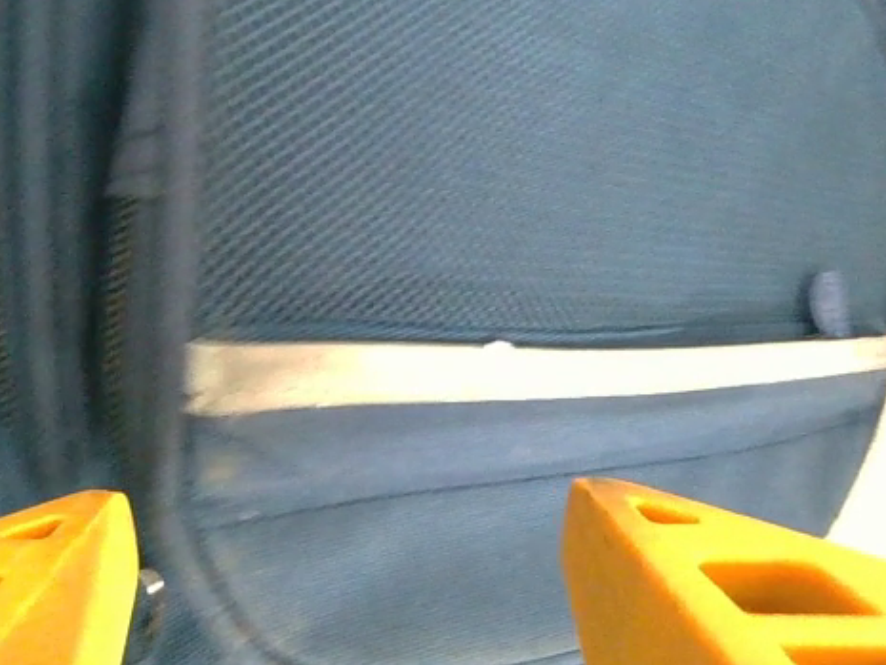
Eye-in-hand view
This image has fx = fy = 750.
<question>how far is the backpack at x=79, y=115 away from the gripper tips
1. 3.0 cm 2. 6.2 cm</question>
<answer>2. 6.2 cm</answer>
